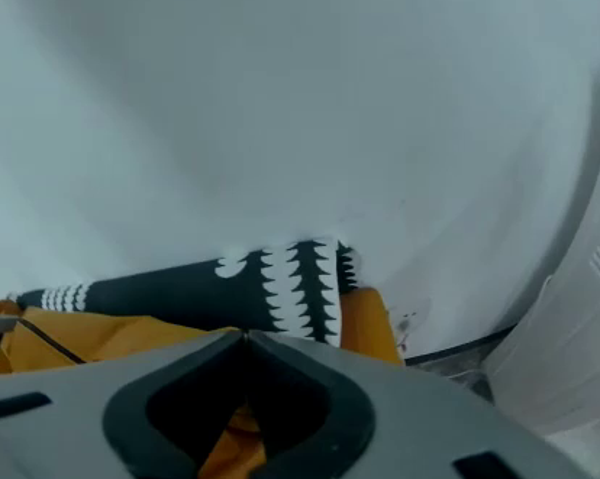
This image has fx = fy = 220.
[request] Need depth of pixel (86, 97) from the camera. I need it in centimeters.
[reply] 13.8
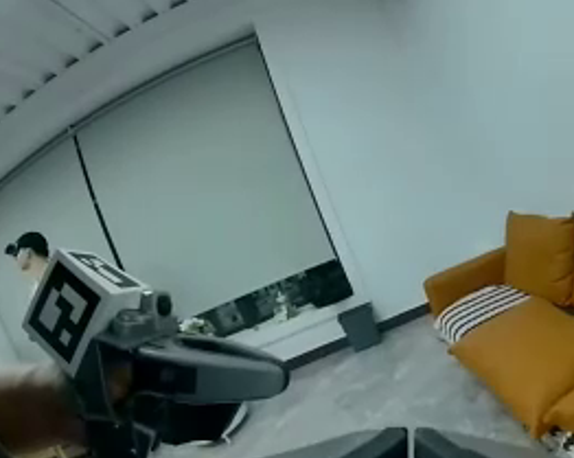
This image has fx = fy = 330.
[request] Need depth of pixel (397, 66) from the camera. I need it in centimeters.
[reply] 228.0
